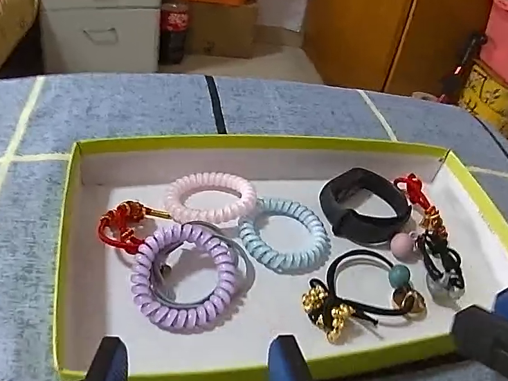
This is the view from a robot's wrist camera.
If every pixel's y is replaced by the image height minus y, which side of the black wristband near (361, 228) does the purple coil land on, right or left? left
If the picture were reflected across its vertical centre line, is the purple coil then to the left or right of the black wristband? right
